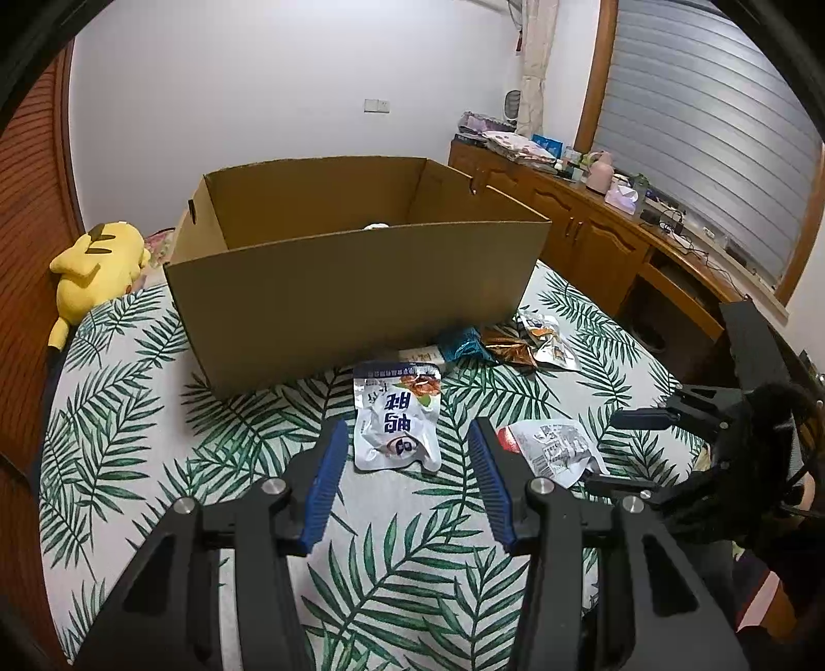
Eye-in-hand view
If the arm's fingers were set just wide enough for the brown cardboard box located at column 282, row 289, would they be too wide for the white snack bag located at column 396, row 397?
Yes
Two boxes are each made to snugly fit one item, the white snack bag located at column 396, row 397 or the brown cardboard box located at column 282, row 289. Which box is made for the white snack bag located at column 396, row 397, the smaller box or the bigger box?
The smaller box
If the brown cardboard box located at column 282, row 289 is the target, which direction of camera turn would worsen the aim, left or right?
Right
